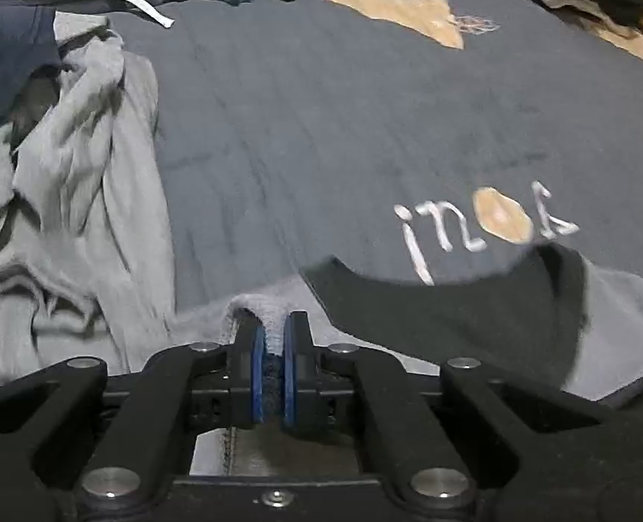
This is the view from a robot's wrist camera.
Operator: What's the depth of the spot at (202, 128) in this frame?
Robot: 16.6 inches
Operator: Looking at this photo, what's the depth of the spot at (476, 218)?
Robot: 17.7 inches
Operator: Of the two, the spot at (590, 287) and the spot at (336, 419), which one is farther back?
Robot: the spot at (590, 287)
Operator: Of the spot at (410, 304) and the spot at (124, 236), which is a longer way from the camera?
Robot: the spot at (410, 304)
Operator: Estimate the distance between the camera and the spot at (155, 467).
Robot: 2.5 inches
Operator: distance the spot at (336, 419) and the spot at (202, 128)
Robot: 14.1 inches
